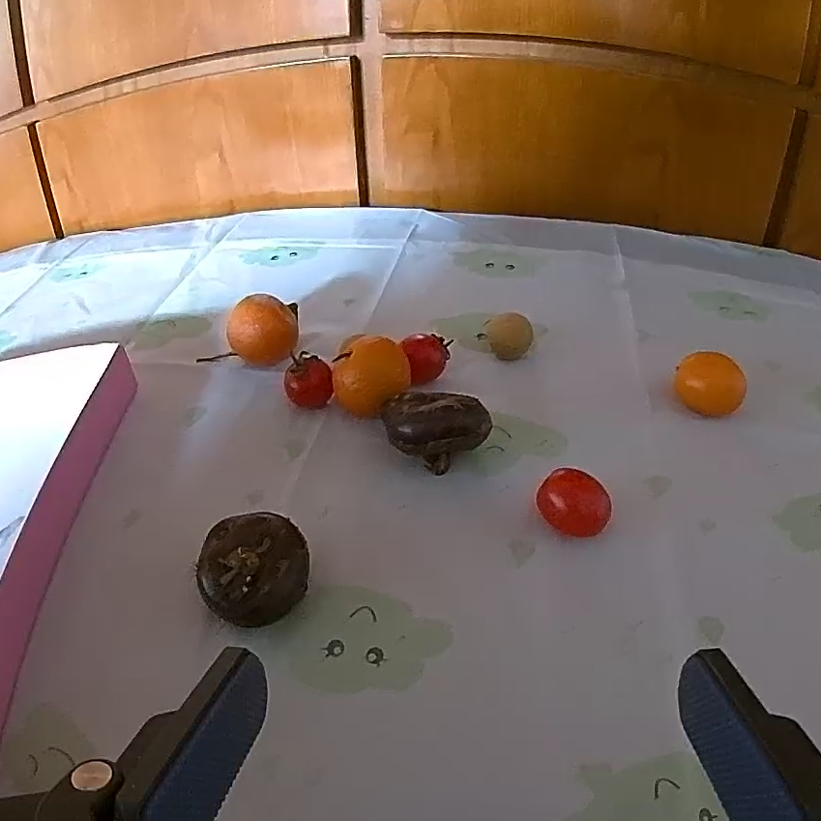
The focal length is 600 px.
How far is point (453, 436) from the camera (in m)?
0.251
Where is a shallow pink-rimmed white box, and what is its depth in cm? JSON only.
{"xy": [24, 459], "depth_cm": 25.8}
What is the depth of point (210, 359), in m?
0.320
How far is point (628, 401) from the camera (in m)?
0.312
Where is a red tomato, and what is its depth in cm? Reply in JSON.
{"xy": [571, 498], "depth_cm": 23.8}
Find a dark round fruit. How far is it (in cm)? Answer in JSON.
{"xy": [254, 560], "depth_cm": 20.0}
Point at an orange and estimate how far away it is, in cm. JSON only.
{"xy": [712, 385], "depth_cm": 29.4}
